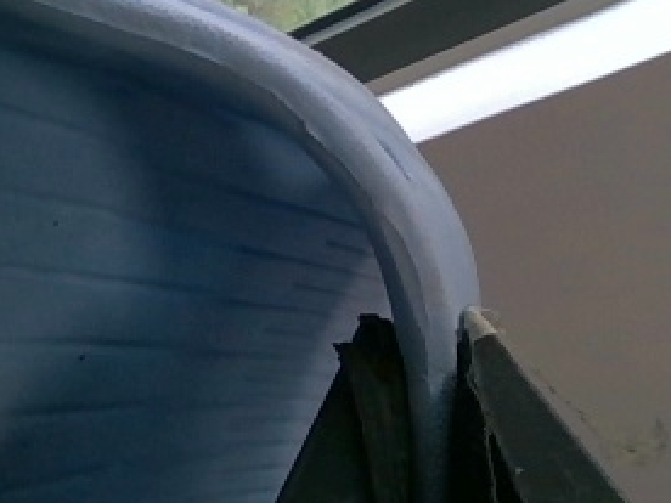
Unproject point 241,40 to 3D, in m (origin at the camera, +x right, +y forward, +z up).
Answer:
(-0.008, 0.084, 0.019)

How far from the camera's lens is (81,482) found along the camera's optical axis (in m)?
0.14

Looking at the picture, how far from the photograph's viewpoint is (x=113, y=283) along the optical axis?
0.13m

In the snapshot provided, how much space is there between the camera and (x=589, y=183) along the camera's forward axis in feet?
1.62

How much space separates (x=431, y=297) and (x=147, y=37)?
0.03 m

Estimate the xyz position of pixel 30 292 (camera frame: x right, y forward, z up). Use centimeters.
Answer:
(-4.0, 12.8, -0.5)

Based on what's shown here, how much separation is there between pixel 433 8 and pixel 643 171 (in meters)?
0.20

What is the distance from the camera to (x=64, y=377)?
0.14 meters

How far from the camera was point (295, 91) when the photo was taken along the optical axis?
85 mm

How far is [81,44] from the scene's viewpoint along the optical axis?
3.29 inches

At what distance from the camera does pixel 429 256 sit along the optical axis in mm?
87

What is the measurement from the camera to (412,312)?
87mm

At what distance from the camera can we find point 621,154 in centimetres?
48.3

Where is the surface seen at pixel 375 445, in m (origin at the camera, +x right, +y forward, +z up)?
(0.003, 0.079, -0.015)
